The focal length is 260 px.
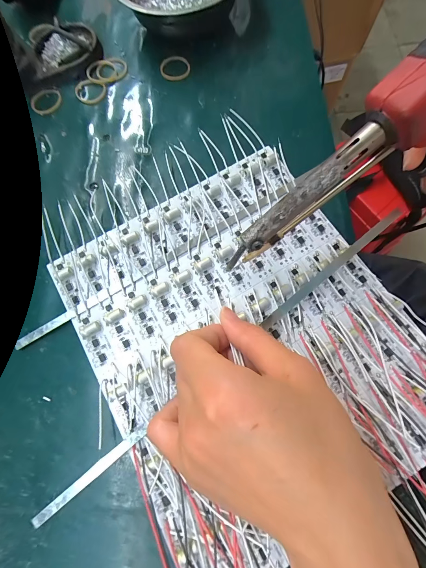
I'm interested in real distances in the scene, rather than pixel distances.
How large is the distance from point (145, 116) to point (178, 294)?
0.173m

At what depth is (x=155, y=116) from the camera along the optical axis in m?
0.232

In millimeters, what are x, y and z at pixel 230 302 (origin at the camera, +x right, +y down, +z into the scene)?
(12, 13, 179)

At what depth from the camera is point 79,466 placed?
0.506ft

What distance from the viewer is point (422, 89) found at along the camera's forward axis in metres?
0.106

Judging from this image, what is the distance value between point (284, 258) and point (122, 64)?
0.260 m

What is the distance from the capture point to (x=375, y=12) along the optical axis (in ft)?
2.287

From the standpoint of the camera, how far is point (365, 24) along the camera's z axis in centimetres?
72.7

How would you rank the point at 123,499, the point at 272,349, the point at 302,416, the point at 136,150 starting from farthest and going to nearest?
the point at 136,150, the point at 123,499, the point at 272,349, the point at 302,416

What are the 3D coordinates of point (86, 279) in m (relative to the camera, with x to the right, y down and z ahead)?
(-0.093, -0.003, 0.187)

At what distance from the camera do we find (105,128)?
23.5 cm

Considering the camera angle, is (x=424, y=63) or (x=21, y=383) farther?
(x=21, y=383)

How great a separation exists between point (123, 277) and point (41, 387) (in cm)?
9.0

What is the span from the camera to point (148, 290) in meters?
0.184

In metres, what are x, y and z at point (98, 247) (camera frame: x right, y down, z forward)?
(-0.087, -0.028, 0.193)

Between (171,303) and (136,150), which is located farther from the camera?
(136,150)

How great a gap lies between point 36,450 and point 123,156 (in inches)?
8.90

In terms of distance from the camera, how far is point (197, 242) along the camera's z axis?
0.190 m

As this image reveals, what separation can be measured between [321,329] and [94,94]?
0.295 m

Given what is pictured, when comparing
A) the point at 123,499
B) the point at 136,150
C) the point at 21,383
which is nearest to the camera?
the point at 123,499

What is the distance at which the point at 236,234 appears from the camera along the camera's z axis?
193mm

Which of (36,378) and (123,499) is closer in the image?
(123,499)

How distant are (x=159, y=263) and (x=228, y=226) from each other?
0.192ft
